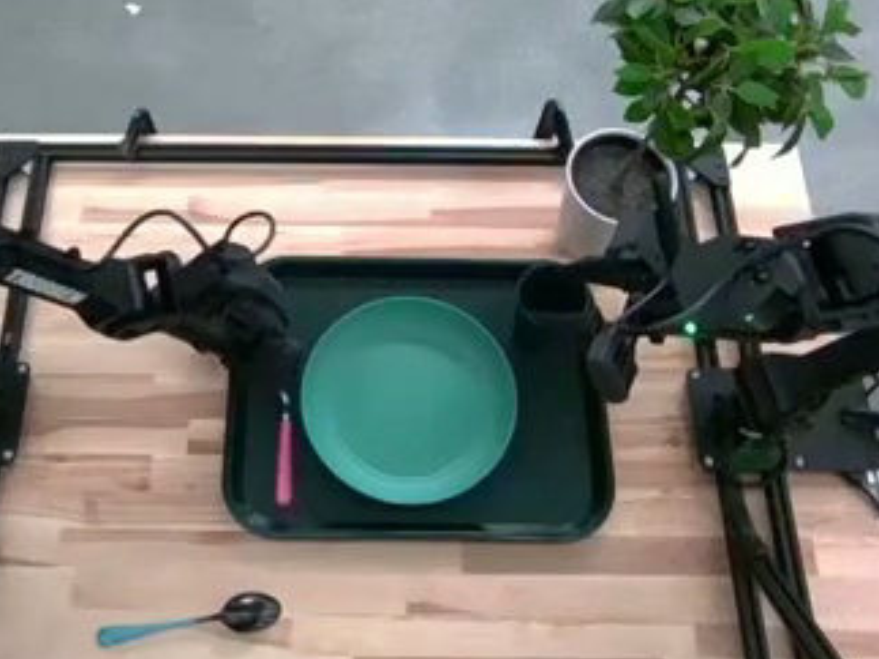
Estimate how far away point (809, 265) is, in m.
0.606
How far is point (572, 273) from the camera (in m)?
0.783
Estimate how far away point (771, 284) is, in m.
0.565
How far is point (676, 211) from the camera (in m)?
0.737
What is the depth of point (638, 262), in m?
0.646
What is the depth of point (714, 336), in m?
0.671
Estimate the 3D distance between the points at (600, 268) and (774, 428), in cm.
31.2
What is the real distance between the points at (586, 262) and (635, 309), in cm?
8.2
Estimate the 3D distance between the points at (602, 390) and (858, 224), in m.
0.214
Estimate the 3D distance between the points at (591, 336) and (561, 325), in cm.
6.2
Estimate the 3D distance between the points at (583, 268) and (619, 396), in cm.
14.0
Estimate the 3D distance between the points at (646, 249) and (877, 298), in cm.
15.6
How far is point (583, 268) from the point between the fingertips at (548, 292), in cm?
3.8
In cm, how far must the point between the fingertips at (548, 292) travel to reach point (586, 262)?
4.2
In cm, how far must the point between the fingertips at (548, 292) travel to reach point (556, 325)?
4.2
